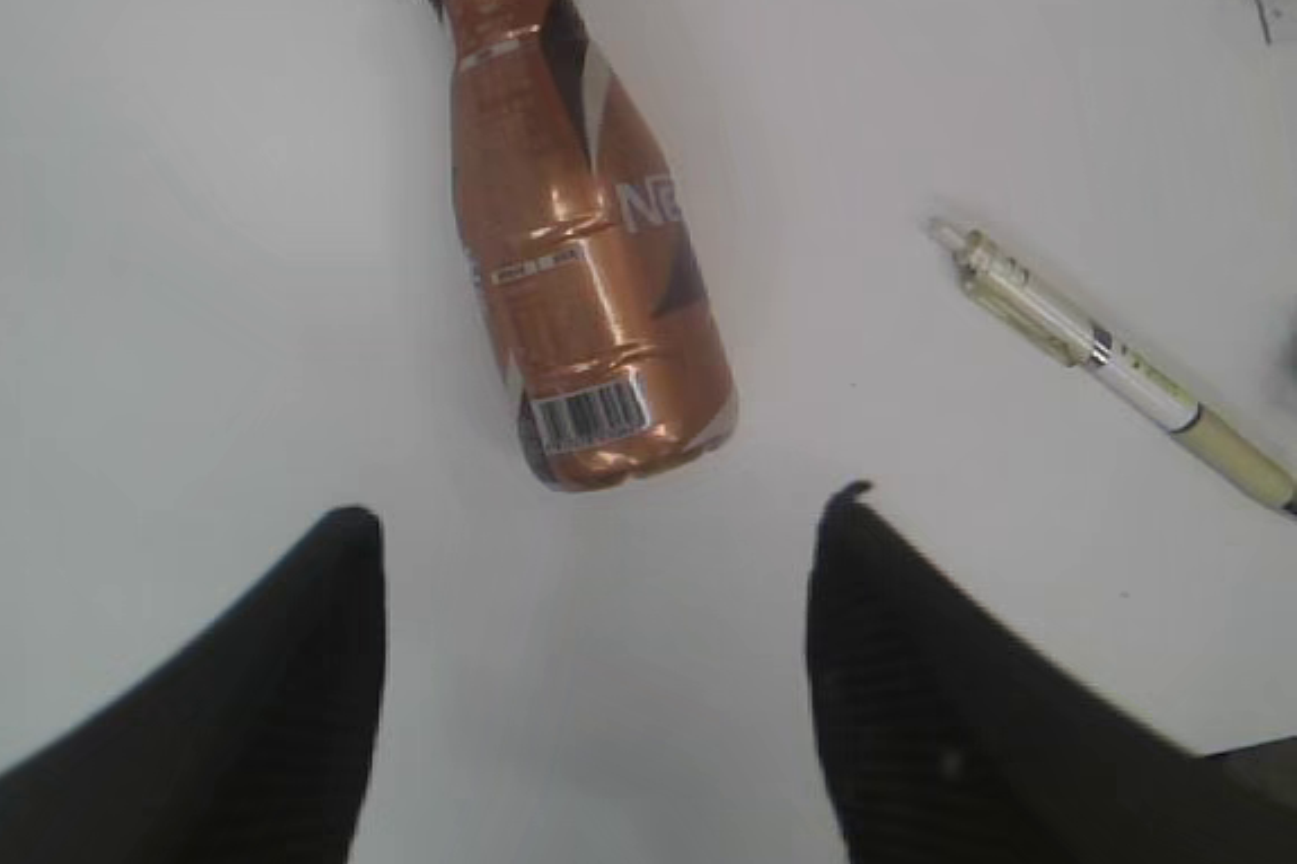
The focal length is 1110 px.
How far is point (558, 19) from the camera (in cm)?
27.2
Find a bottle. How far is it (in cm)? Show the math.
Position in the image: (567, 210)
Edge pixels: (455, 179), (643, 124)
Size in the image = √((643 - 455)² + (179 - 124)²) = 196 px
Real size ≈ 4.8 cm
Depth = focal length · real size / size in the image = 1110 · 4.8 / 196 = 27.2 cm
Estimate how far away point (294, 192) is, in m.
0.307
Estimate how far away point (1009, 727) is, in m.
0.077
